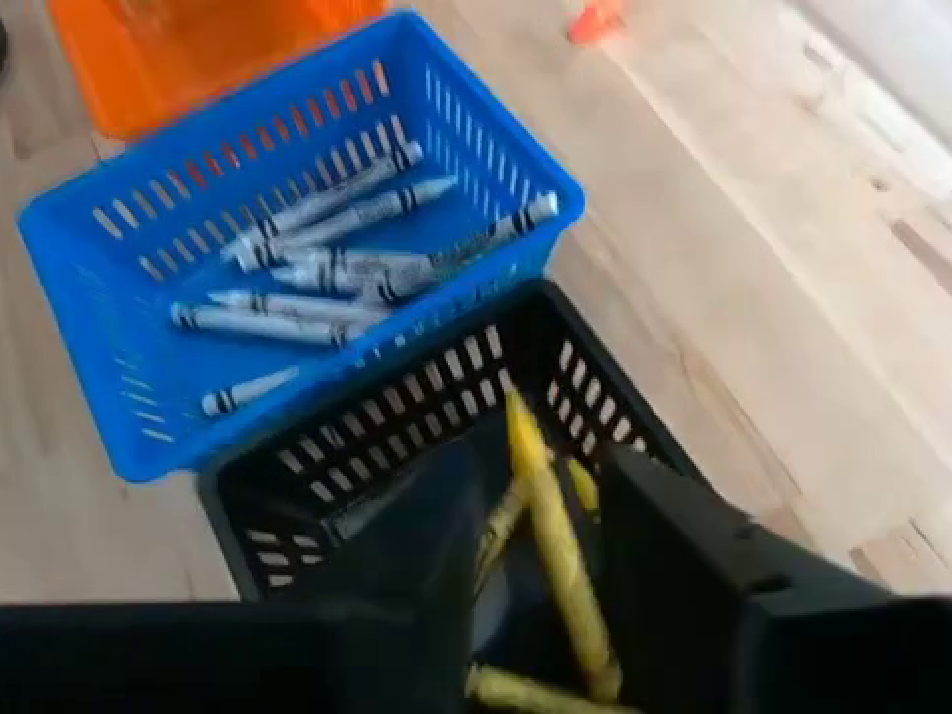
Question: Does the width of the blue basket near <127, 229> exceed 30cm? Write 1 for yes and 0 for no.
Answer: 0

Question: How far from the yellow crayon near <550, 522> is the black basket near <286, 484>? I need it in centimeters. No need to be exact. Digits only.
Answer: 8

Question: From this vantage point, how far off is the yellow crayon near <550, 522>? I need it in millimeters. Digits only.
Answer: 188

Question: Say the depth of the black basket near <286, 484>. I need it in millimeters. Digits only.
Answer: 191

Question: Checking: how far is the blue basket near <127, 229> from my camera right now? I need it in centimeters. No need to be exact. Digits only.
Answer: 23

